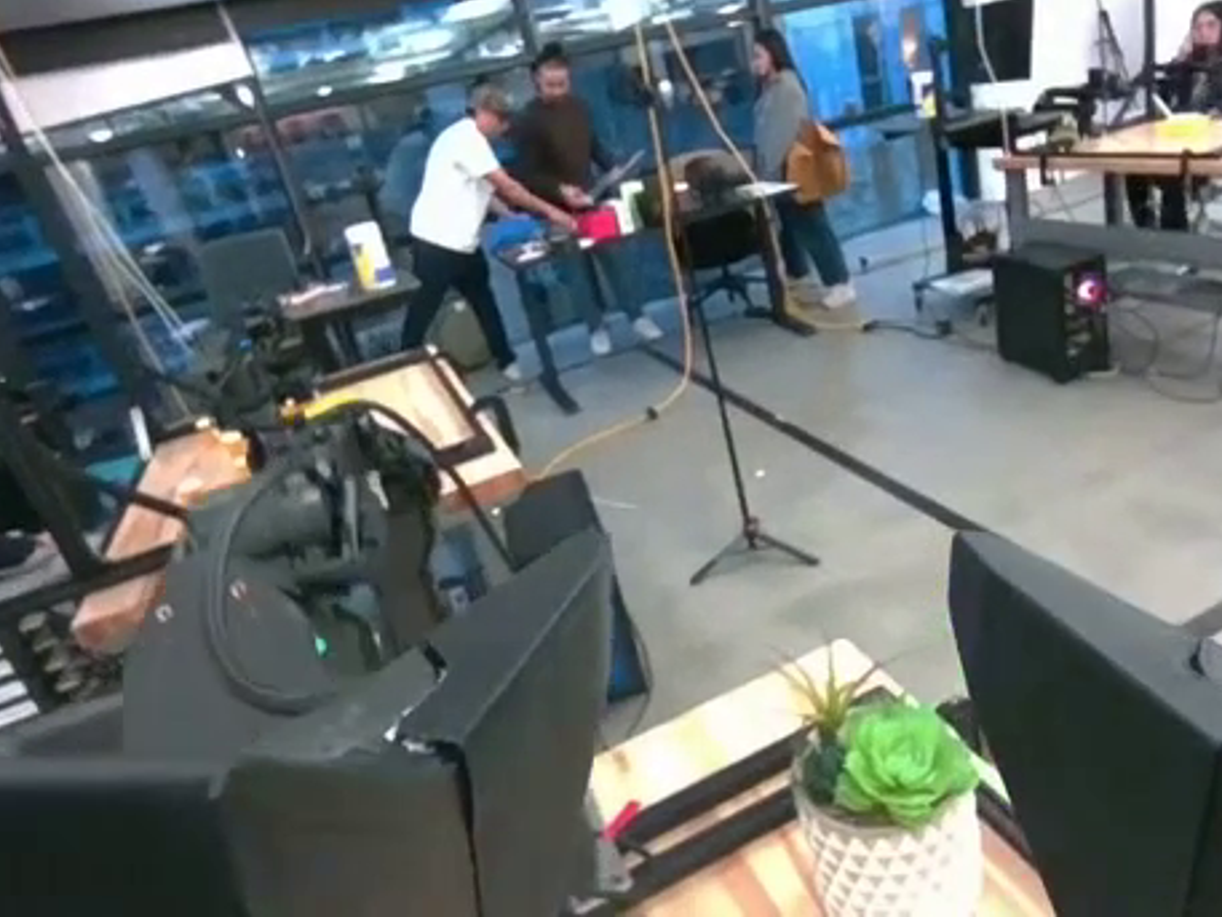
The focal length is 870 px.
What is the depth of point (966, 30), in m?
4.180
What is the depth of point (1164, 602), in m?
2.263
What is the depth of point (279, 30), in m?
4.703
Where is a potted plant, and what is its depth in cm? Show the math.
Pixel: (886, 771)
Edge pixels: (795, 793), (974, 788)
Apparent span = √((974 - 795)² + (793 - 788)²) = 179 px
Real span ≈ 12.6 cm
Distance from the camera = focal length × real span / apparent span = 870 × 12.6 / 179 = 61.2 cm
